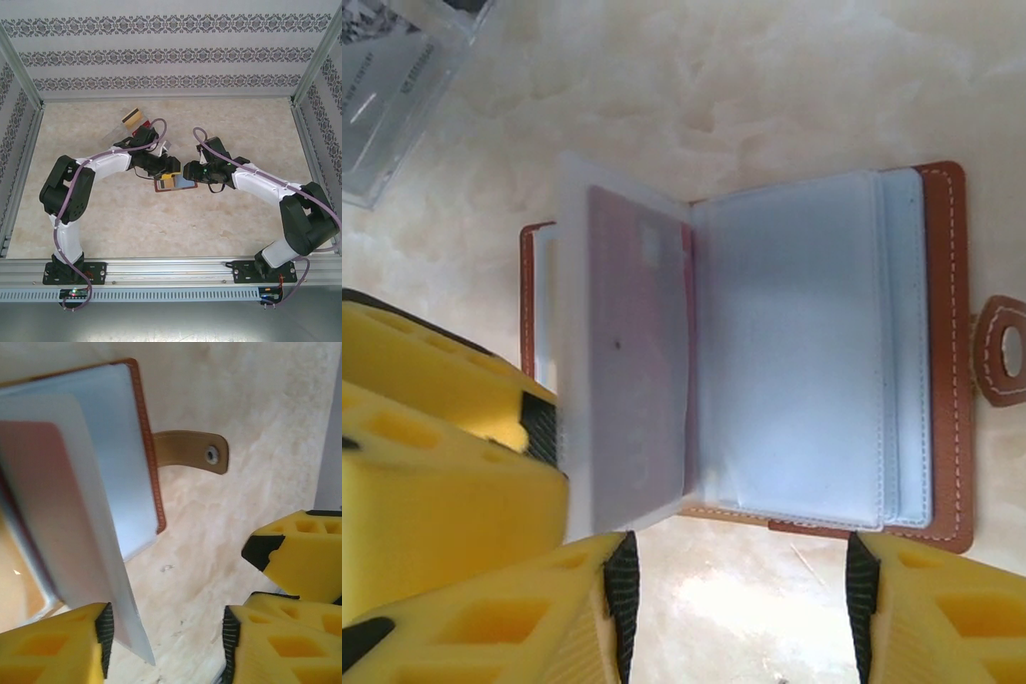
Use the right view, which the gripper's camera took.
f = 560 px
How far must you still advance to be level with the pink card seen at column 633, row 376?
6.4 cm
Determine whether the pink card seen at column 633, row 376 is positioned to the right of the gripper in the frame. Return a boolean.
false
